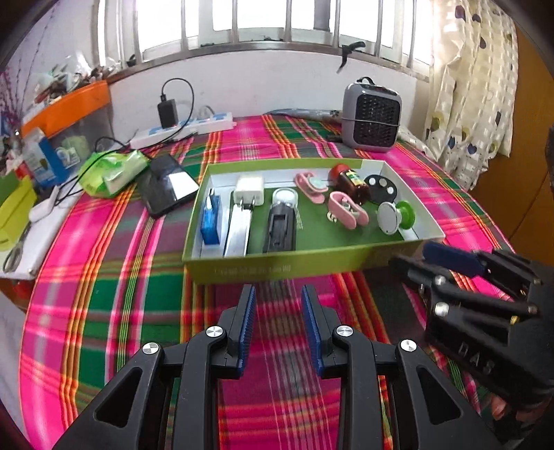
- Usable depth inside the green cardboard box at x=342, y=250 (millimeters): 34 millimetres
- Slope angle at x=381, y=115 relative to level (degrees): 84 degrees
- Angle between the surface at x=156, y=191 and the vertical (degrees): 89 degrees
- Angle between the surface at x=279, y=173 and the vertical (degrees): 8 degrees
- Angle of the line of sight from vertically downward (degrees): 46 degrees
